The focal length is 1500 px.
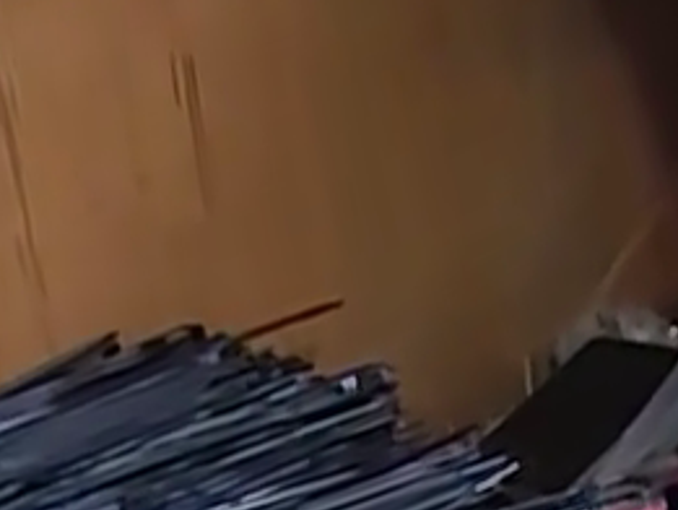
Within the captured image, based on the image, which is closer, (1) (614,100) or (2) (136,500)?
(2) (136,500)

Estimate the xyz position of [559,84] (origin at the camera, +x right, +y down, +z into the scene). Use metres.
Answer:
(0.136, -0.105, 0.918)

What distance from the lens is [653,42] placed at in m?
0.925

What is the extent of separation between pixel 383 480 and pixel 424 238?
0.960 ft

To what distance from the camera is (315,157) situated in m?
0.796

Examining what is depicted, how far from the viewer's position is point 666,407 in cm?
77.2

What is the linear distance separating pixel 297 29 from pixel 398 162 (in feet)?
0.439

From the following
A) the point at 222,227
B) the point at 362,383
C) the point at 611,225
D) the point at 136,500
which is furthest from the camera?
the point at 611,225

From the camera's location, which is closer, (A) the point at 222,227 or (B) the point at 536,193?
(A) the point at 222,227

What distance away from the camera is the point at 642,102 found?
3.159 feet

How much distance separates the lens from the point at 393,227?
34.30 inches

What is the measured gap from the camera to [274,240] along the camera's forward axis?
79.9 centimetres

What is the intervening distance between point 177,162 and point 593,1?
30.5 centimetres

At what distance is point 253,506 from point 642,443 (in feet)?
0.815

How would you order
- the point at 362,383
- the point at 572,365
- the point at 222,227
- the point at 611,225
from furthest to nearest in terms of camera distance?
the point at 611,225, the point at 572,365, the point at 222,227, the point at 362,383

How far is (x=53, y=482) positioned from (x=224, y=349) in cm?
10.7

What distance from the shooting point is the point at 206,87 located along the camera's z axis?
70.9 cm

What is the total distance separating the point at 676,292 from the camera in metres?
0.940

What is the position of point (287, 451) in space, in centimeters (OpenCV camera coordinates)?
(-2.2, 8.2, 63.6)

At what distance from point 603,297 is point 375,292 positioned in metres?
0.153

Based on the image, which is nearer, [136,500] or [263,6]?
[136,500]

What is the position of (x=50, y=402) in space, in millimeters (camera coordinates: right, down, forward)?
(-122, 63, 655)

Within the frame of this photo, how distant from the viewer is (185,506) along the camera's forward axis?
23.49 inches
